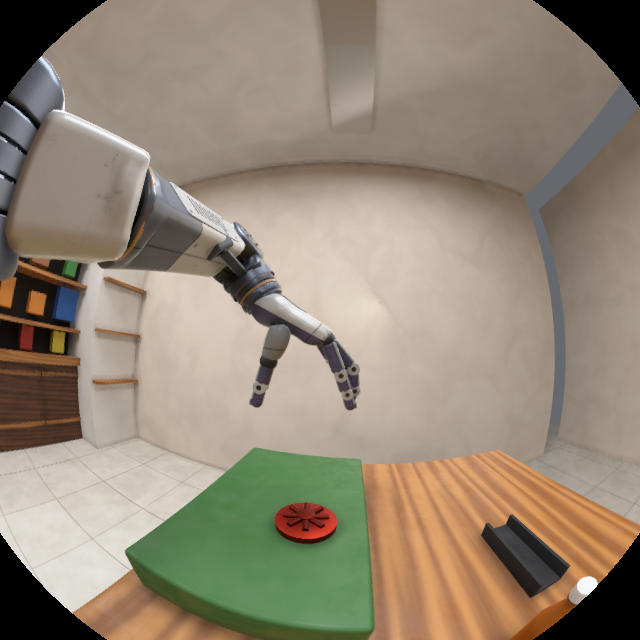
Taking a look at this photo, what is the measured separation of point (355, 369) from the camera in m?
0.285

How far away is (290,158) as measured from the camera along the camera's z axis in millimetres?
2084

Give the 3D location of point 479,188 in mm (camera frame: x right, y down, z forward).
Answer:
(1844, -1520, 1926)

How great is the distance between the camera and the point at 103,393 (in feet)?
4.947

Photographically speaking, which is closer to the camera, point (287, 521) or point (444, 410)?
point (287, 521)

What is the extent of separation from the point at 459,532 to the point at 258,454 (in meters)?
0.513

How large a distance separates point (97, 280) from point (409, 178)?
133.65 inches

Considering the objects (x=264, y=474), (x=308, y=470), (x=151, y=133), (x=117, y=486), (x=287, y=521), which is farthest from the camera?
(x=151, y=133)

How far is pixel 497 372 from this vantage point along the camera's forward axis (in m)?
1.634

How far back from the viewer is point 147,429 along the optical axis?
6.149 feet

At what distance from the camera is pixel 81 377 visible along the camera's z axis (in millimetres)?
1394

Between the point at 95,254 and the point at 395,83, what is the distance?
220.6cm

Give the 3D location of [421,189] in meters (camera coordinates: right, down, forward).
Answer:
(1.053, -1.353, 1.979)

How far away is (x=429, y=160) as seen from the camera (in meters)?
1.884

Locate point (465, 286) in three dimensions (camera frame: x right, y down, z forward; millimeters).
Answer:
(1309, -301, 1787)

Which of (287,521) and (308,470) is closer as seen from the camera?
(287,521)

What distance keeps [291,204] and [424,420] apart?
7.598 feet

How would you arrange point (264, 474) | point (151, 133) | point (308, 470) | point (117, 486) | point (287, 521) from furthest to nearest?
point (151, 133)
point (117, 486)
point (308, 470)
point (264, 474)
point (287, 521)

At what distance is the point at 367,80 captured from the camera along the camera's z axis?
106.6cm

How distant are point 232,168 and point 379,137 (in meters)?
1.672

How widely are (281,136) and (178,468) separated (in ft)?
10.904

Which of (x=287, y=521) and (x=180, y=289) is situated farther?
(x=180, y=289)

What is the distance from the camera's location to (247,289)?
272 millimetres
